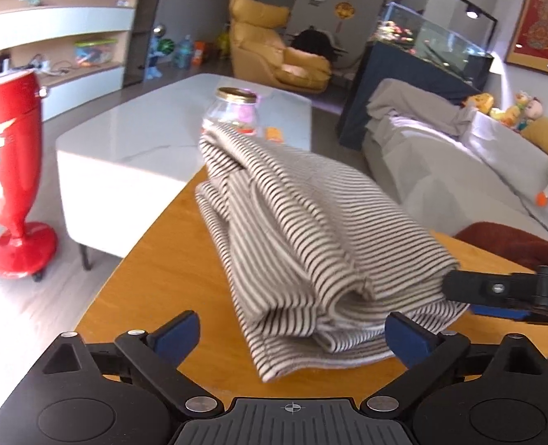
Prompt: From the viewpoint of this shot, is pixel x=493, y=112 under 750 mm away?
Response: No.

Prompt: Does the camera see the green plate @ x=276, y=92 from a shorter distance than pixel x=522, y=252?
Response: Can't see any green plate.

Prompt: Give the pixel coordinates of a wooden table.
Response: x=175, y=265

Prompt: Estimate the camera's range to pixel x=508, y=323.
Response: About 251 mm.

